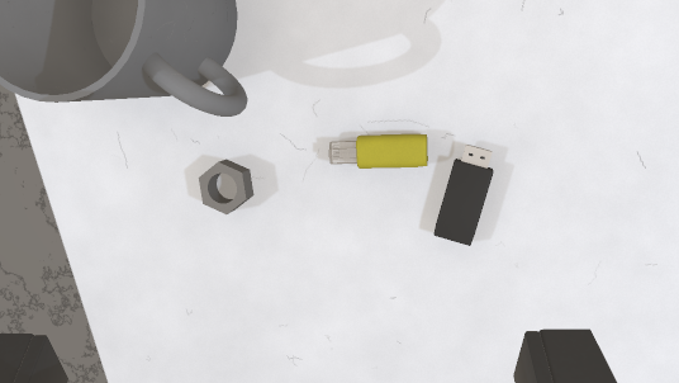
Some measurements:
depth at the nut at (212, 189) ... 38.0 centimetres.
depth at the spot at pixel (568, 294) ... 35.9 centimetres.
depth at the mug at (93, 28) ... 38.2 centimetres.
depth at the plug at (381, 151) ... 35.3 centimetres.
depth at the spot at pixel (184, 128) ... 38.6 centimetres.
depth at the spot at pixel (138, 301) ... 40.9 centimetres.
